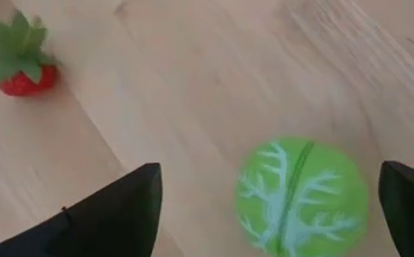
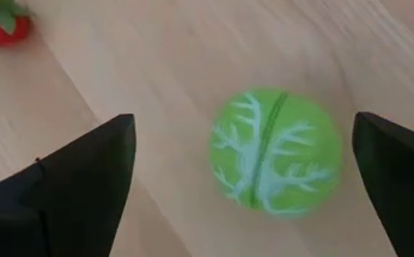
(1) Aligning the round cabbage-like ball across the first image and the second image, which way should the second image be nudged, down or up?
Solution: down
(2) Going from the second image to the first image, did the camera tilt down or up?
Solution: up
